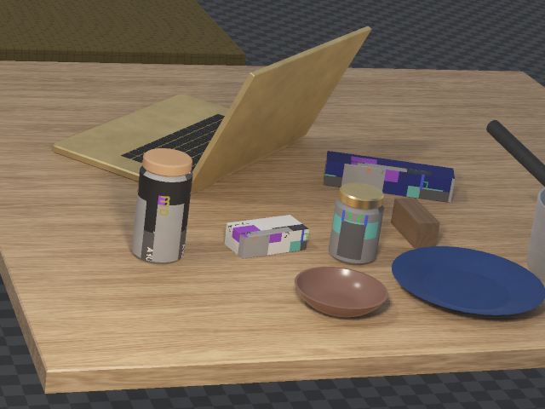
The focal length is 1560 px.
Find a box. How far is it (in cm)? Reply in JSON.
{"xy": [390, 175], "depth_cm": 225.5}
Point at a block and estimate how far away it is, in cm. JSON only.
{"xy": [415, 222], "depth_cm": 209.3}
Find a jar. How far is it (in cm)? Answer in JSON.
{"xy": [356, 224], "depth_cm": 199.3}
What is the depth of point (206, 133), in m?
2.369
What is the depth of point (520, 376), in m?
3.678
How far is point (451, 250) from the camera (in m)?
2.064
